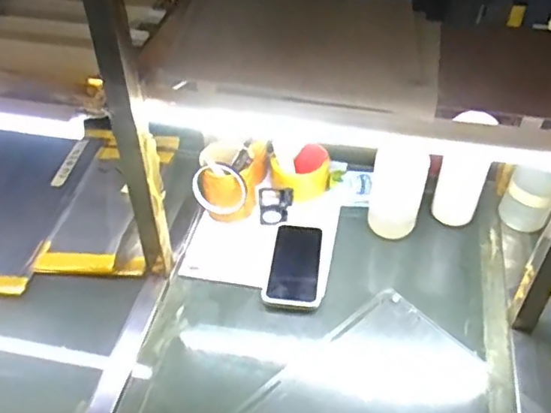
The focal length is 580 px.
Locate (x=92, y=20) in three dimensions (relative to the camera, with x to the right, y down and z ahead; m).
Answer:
(-0.182, -0.185, 0.576)

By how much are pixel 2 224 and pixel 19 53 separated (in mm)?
373

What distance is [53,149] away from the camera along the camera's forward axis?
1.026 meters

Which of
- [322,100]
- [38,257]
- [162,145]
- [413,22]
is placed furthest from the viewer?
[162,145]

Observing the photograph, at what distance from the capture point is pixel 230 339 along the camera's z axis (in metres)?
0.781

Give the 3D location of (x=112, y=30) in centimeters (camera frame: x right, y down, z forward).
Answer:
(-16.4, -17.7, 58.3)

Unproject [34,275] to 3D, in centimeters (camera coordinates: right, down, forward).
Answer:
(-34.2, 9.8, 82.1)

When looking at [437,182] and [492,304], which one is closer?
[492,304]

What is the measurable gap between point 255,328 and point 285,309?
4.9cm

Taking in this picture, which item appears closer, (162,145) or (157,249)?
(157,249)

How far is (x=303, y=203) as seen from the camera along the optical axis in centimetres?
95.3

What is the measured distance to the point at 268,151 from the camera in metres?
0.937

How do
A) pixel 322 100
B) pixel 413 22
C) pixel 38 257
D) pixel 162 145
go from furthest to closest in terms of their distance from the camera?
pixel 162 145 → pixel 38 257 → pixel 413 22 → pixel 322 100

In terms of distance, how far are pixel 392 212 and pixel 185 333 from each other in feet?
1.143

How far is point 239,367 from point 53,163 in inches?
20.40

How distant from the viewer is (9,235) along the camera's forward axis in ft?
3.058

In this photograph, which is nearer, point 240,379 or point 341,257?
point 240,379

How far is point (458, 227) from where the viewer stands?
35.93 inches

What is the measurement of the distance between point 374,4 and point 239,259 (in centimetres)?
40.7

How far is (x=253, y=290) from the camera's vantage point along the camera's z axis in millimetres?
819

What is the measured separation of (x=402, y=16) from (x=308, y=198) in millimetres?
331

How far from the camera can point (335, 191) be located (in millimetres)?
958

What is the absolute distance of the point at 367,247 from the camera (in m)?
0.925
